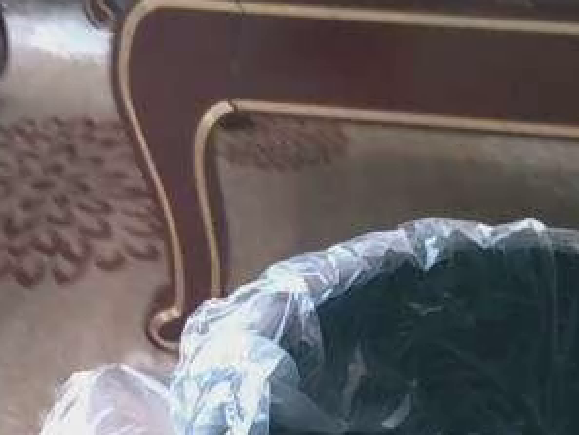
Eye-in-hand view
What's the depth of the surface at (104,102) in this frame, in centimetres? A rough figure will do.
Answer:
About 150 cm
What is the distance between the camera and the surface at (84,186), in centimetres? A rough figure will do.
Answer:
About 119 cm
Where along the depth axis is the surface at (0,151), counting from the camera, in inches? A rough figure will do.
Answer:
About 50 in
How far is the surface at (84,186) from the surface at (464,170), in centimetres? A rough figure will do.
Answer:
About 64 cm
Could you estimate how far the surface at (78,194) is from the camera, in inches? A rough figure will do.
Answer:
About 46 in
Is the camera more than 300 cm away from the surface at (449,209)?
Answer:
No
